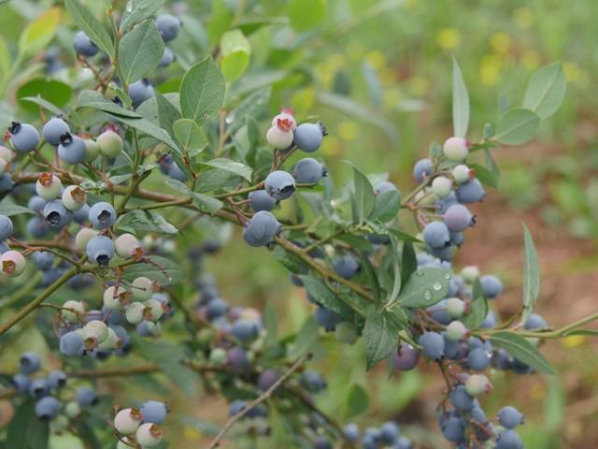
[request] Which lies at a shorter distance from the camera: the cluster of blue berries @ (51,392) or the blueberry @ (261,229)?
[reply] Between the blueberry @ (261,229) and the cluster of blue berries @ (51,392), the nearer to the camera turns out to be the blueberry.
[request] Checking: how far is the green leaf @ (530,274) from my camera right now?
[reply] The range from the camera to the green leaf @ (530,274) is 0.541 m.
[request] From the camera, how far is pixel (396,321)?
[reply] The scene depth at pixel (396,321) is 0.509 m.
[request] Can you tell if pixel (460,317) is closer to the camera than pixel (174,359)? Reply YES or NO.
[reply] YES.
[request] distance camera pixel (140,65)
[reply] Pixel (140,65) appears at a camera distance of 0.474 m.
[request] How far do you reckon pixel (460,317) is from the green leaf @ (530,274)?
[reply] The green leaf @ (530,274) lies at a distance from pixel (460,317) of about 0.036 m.
